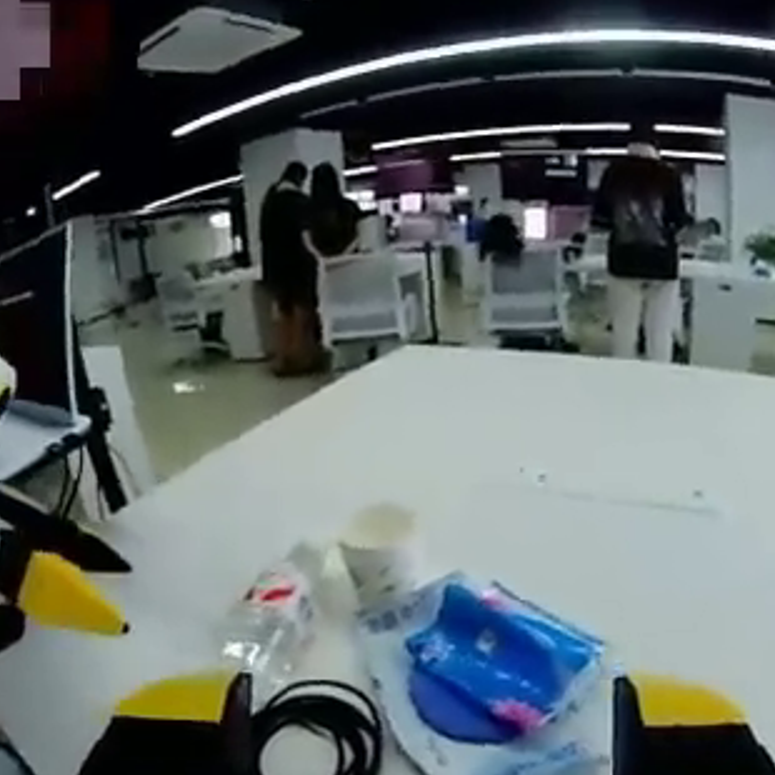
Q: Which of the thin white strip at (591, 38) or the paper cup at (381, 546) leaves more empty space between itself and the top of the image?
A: The paper cup
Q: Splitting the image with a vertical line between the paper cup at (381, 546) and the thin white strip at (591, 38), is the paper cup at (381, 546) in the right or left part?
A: Left
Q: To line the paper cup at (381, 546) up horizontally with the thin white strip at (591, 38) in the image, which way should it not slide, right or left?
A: Left
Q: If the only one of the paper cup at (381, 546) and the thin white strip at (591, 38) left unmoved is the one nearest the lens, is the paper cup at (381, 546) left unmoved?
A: Yes
